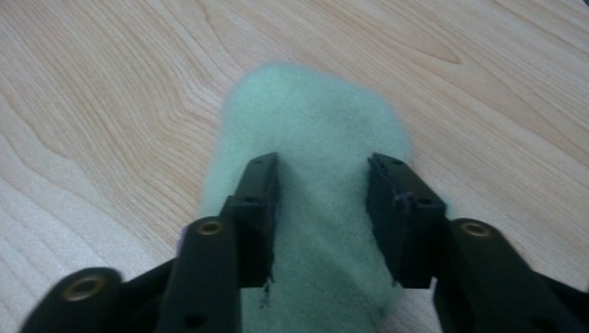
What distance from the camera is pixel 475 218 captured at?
115mm

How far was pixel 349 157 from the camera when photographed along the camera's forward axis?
0.095 meters

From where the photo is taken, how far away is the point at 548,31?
152 millimetres

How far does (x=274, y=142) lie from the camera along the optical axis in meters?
0.099

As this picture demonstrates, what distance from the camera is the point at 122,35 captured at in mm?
146

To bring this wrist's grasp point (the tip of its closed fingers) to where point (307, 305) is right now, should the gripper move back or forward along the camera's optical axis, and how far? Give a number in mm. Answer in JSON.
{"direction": "back", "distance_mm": 34}

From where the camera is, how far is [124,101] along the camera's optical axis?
132mm

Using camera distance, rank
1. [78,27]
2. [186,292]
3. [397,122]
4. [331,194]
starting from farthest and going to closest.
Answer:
[78,27] → [397,122] → [331,194] → [186,292]

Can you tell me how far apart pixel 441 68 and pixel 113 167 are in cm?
15.1

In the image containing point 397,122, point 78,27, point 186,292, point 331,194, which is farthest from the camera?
point 78,27

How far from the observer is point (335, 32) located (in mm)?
149

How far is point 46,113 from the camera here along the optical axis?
0.129 m

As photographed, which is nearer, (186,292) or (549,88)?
(186,292)

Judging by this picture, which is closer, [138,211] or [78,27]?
[138,211]

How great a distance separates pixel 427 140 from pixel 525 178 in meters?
0.041

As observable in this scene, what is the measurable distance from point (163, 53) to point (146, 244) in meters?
0.089

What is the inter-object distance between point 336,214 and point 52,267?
0.102m

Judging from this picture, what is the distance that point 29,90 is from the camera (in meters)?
0.134

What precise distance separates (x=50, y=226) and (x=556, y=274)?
0.185 metres

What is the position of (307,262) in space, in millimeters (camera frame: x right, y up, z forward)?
(4, -27, 85)

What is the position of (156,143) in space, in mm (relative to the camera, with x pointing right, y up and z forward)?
(-57, 9, 125)

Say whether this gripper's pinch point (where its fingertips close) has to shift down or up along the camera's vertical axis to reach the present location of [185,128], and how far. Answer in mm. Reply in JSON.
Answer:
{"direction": "up", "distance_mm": 23}

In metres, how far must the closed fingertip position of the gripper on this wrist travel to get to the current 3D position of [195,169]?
0.049

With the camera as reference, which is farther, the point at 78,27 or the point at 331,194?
the point at 78,27

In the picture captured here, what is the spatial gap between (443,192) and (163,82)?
129mm

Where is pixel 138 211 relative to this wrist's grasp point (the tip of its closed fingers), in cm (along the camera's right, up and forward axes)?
(-6.8, -1.1, 0.2)

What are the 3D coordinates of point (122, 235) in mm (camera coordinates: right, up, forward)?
(-63, -25, 111)
